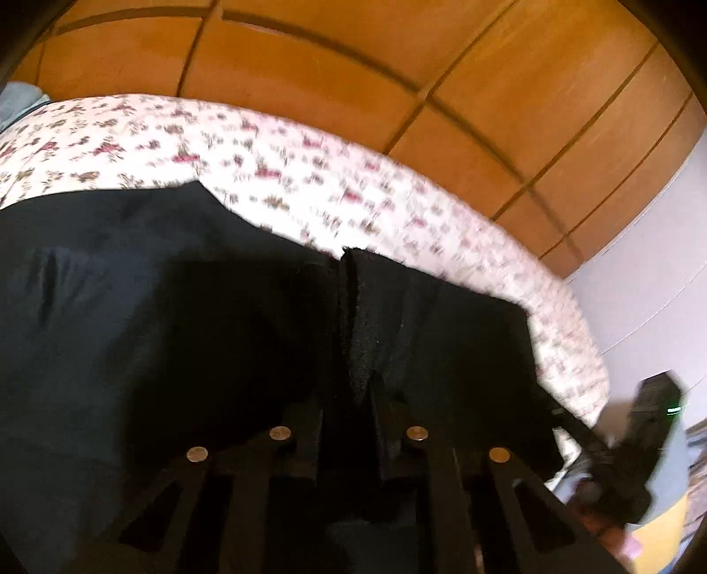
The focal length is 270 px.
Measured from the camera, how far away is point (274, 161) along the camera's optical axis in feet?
0.855

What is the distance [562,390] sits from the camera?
329mm

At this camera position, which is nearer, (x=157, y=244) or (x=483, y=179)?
(x=157, y=244)

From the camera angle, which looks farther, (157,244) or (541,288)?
(541,288)

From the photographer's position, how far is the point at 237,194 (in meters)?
0.209

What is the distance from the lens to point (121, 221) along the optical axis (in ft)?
0.382

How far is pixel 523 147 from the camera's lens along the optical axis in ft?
1.452

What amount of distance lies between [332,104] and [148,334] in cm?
43.8

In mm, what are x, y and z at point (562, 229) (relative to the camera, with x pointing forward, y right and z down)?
(689, 739, -264)

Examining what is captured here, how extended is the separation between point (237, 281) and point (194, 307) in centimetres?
2.8

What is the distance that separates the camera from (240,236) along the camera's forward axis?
0.153 meters

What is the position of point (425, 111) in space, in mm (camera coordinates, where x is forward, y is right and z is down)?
(383, 141, -351)

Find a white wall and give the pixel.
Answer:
(654, 287)

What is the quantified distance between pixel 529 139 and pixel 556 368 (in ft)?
1.605

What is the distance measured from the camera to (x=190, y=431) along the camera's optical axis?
96mm

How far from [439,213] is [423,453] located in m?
0.397

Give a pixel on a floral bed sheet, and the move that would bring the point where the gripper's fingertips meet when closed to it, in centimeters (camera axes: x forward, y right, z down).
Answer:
(309,155), offset (17.3, -4.7, -22.6)

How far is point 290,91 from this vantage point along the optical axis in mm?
326

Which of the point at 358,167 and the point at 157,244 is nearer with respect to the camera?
the point at 157,244
